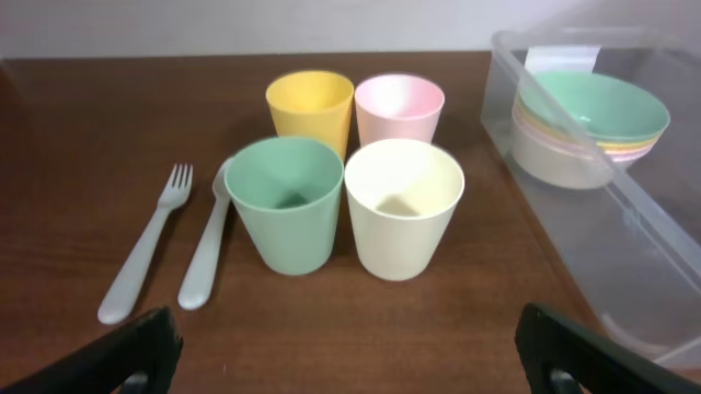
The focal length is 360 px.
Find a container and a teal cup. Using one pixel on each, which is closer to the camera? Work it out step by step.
Container: at (621, 226), depth: about 20.9 cm
Teal cup: at (283, 176), depth: about 27.9 cm
Compare the depths: 20.9 < 27.9
Closer: container
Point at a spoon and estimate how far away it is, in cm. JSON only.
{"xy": [195, 289], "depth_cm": 25.7}
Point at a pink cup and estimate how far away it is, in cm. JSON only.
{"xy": [400, 100], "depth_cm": 34.0}
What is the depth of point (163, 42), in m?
0.568
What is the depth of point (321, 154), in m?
0.258
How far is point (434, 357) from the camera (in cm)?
23.0
